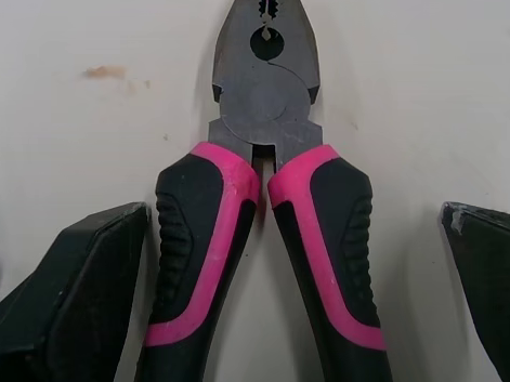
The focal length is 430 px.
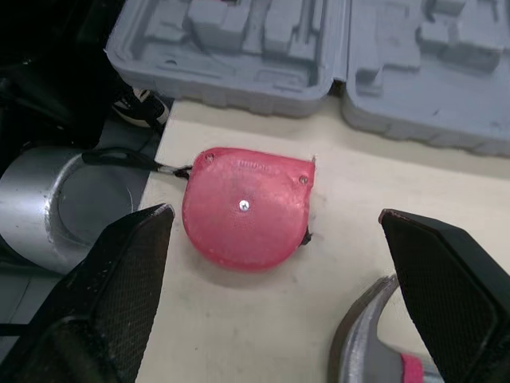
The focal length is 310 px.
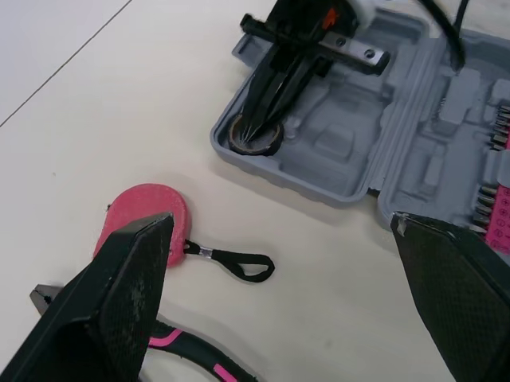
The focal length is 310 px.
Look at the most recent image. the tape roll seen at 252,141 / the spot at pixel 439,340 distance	17.7 cm
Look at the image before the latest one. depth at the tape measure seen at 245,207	13.7 cm
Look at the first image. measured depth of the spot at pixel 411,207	10.6 cm
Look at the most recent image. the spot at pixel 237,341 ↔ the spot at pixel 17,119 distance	26.9 cm
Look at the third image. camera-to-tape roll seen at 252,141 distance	23.0 cm
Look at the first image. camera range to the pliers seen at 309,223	8.5 cm
